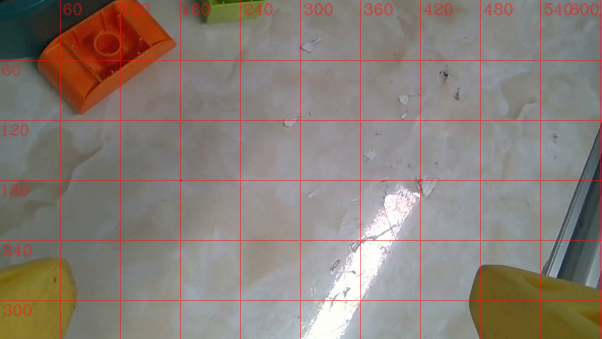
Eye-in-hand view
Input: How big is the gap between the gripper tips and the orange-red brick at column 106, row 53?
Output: about 153 millimeters
